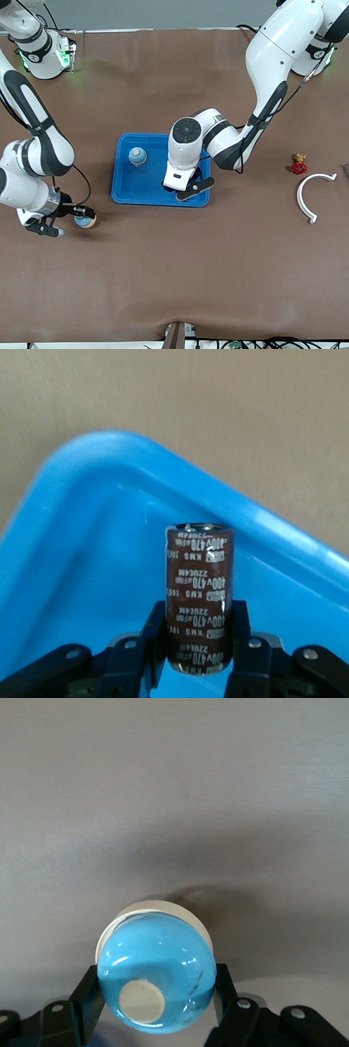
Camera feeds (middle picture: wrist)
- Determine the length of the electrolytic capacitor at (197, 597). A rough figure will do.
- 6 cm
- Hey, how wide's the electrolytic capacitor at (197, 597)? A rough figure will do.
- 3 cm
